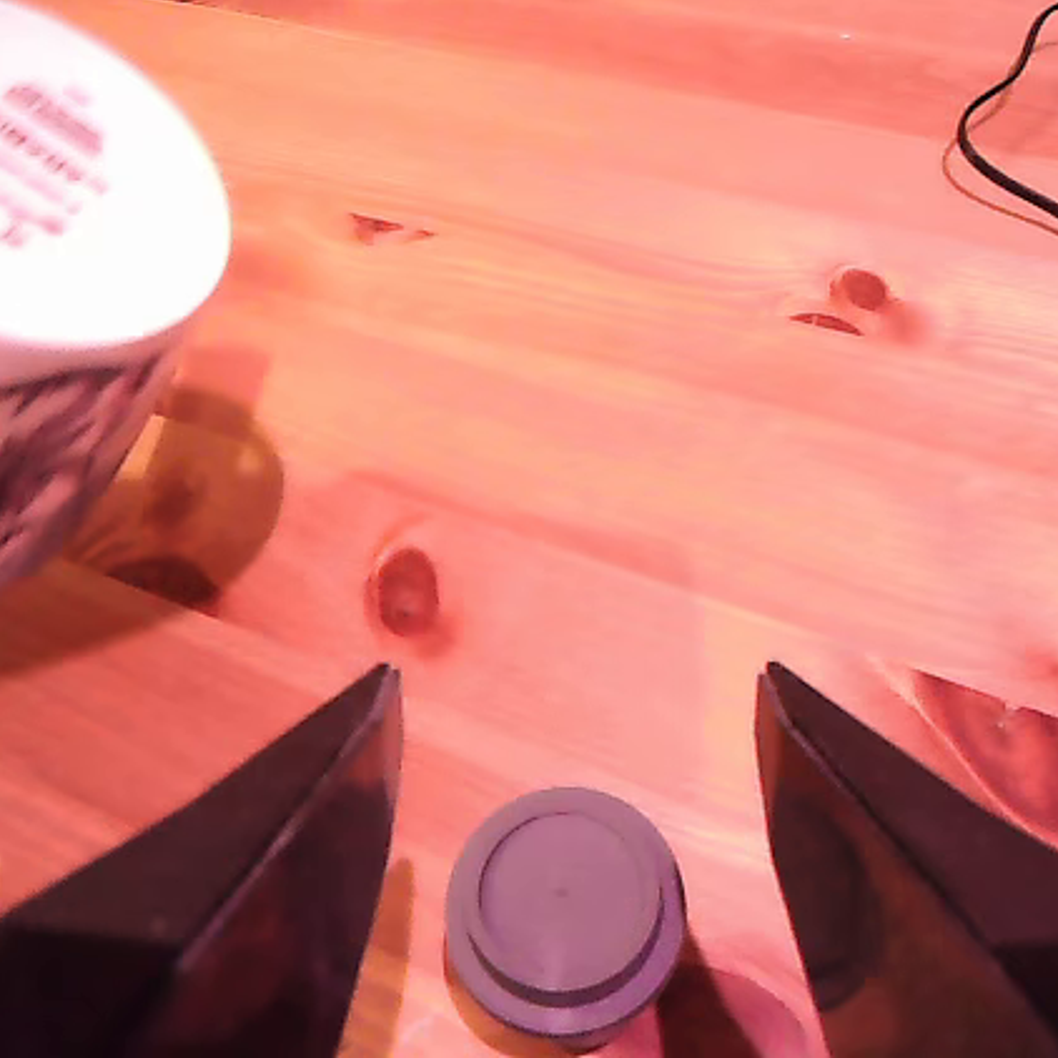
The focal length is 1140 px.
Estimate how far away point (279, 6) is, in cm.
45.7
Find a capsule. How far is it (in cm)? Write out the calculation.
Position in the image: (567, 911)
Endpoints: (449, 876), (680, 953)
Span in the image = sqrt((680 - 449)^2 + (953 - 876)^2) = 243 px
Real span: about 3.8 cm
Depth = focal length * real span / span in the image = 1140 * 3.8 / 243 = 17.8 cm
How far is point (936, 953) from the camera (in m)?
0.084
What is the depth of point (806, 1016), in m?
0.200
